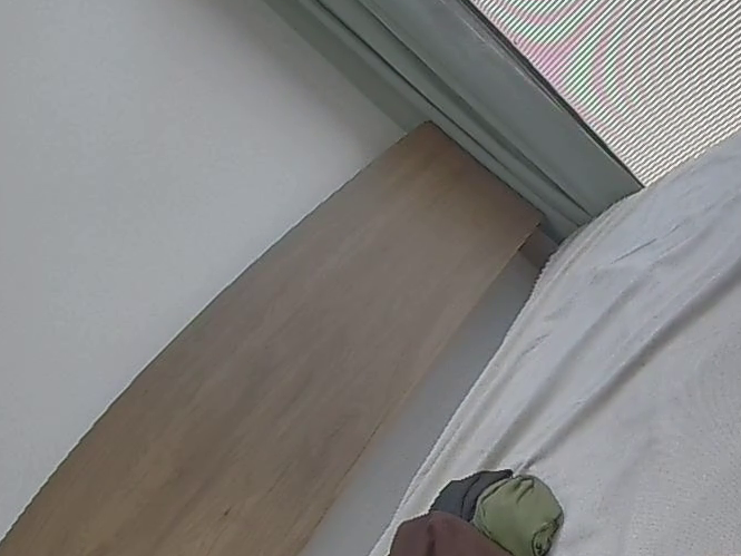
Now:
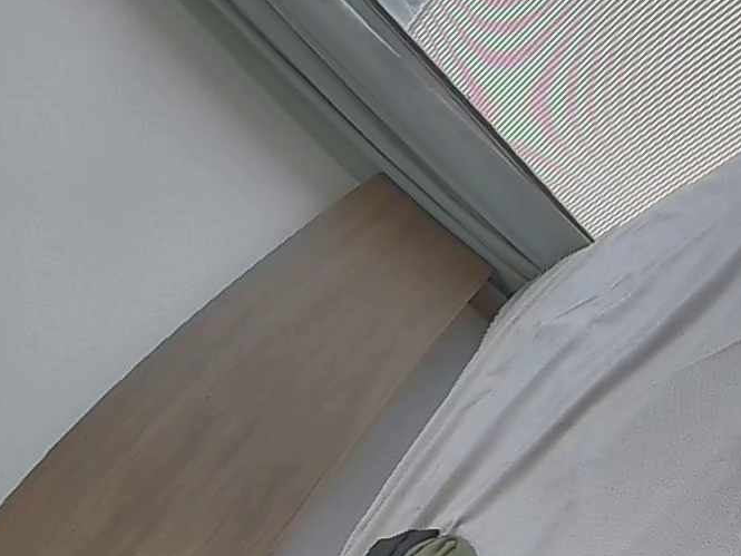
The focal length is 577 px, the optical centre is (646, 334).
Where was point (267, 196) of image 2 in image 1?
[315, 146]
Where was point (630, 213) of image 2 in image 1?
[681, 158]
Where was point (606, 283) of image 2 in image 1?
[664, 226]
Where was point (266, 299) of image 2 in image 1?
[320, 249]
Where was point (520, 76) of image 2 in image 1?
[569, 20]
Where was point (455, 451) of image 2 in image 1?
[517, 395]
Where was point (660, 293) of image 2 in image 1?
[725, 235]
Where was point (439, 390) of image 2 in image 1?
[493, 336]
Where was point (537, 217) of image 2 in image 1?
[587, 162]
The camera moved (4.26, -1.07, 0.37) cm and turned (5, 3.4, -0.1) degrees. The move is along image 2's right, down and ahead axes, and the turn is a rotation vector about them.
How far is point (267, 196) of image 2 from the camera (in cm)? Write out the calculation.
Match in image 1: (315, 146)
Lens distortion: too large to triangulate
Depth by eye ≈ 117.0 cm
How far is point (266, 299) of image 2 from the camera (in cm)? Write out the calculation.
Match in image 1: (320, 249)
Lens distortion: too large to triangulate
Depth by eye ≈ 102.8 cm
